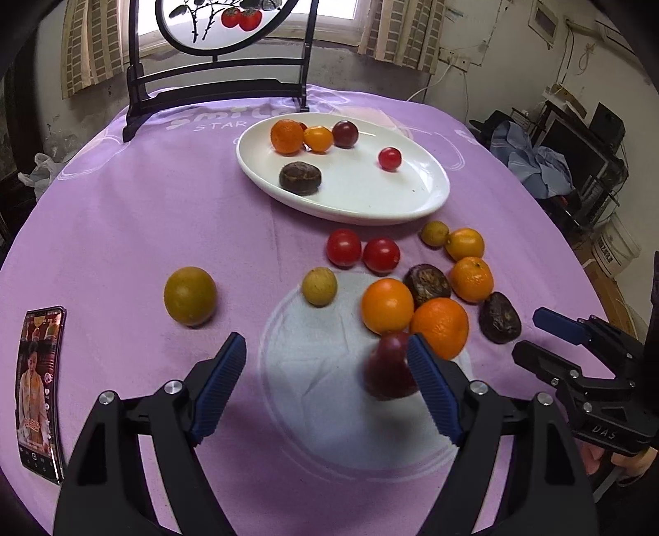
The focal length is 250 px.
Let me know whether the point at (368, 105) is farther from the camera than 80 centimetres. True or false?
false
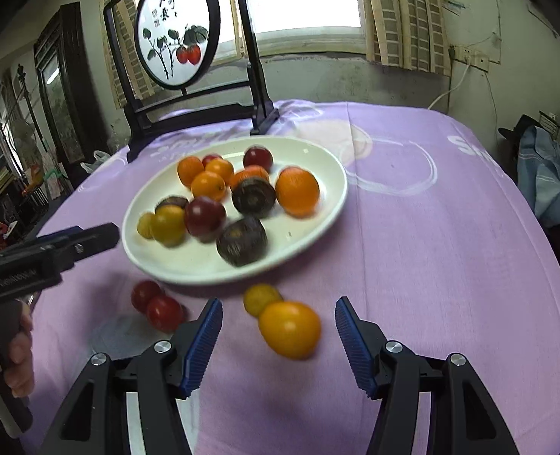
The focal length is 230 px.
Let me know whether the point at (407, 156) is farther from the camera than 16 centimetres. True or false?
true
